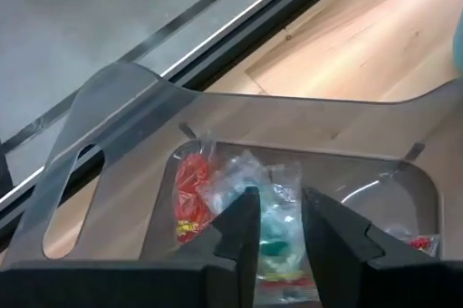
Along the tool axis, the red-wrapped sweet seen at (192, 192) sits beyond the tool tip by 2.6 inches.
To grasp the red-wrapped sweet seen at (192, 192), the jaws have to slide left.
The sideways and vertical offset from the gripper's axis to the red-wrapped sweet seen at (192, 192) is 1.9 inches left and 1.3 inches down.
